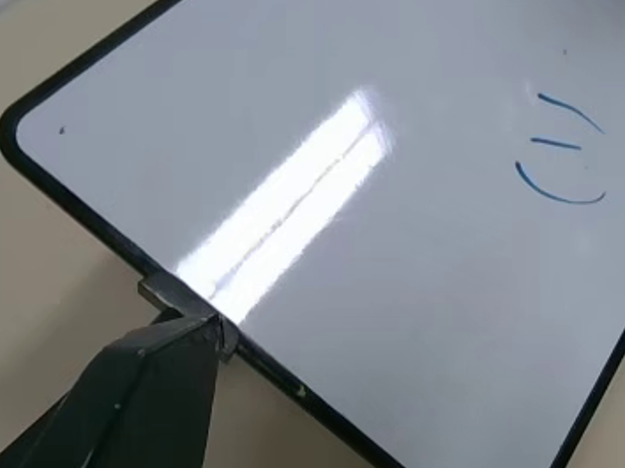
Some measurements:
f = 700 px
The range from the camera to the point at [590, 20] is 27.1 centimetres.
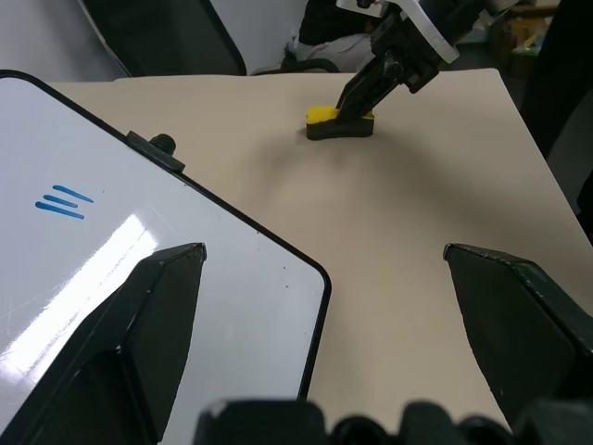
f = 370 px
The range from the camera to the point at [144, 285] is 6.9 centimetres.
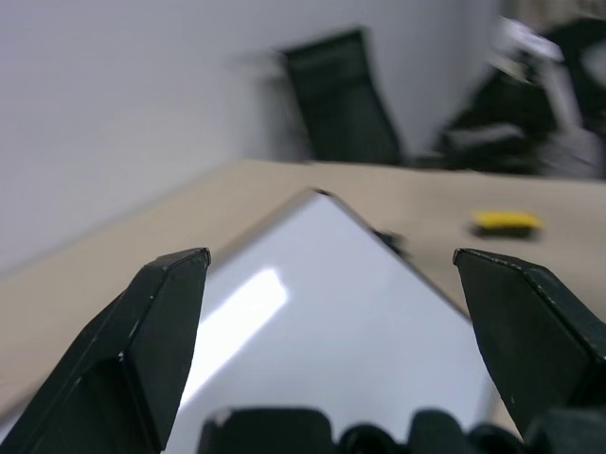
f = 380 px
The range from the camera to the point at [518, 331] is 7.6 centimetres.
